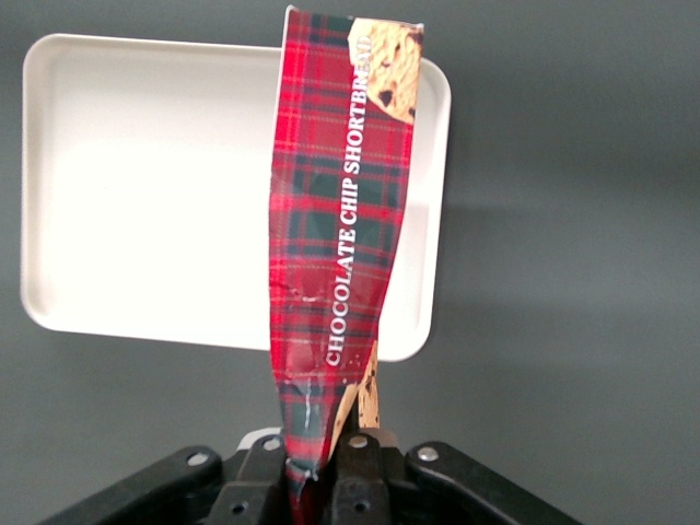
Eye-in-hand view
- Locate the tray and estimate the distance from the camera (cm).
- (143, 186), 38.9 cm
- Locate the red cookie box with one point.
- (345, 197)
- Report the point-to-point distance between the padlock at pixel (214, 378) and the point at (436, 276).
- not in this picture
